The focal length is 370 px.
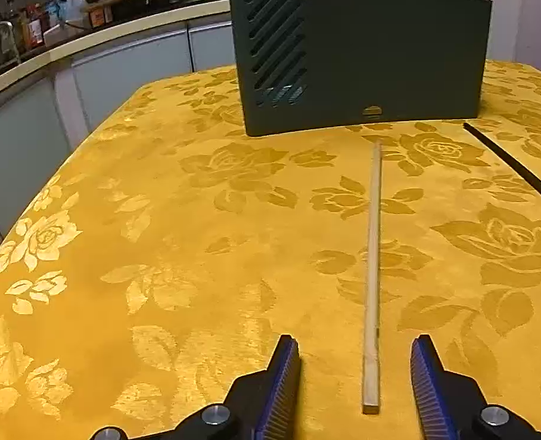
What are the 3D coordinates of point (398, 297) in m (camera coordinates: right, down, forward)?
(0.052, 0.032, 0.141)

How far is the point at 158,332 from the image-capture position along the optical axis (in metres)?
0.15

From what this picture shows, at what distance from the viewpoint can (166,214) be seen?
0.22m

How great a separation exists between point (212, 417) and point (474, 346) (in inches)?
3.84

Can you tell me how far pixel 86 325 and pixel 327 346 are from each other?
114 mm

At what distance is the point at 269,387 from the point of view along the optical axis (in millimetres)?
90

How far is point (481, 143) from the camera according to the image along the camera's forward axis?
0.25 meters

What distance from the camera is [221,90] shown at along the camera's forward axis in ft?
1.39

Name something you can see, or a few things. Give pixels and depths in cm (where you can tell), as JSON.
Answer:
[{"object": "tabletop", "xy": [210, 244], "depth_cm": 18.9}, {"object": "pale kitchen counter", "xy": [55, 56]}]

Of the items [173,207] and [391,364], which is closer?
[391,364]

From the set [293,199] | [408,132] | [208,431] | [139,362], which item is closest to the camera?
[208,431]

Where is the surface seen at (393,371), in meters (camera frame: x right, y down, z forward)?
(0.041, 0.053, 0.114)

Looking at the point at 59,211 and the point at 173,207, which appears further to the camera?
the point at 59,211

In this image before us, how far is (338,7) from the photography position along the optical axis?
232 millimetres

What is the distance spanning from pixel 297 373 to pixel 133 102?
1.486 feet

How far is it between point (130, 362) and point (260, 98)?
0.21m

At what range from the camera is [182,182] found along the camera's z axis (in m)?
0.25

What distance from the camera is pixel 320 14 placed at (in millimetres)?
236
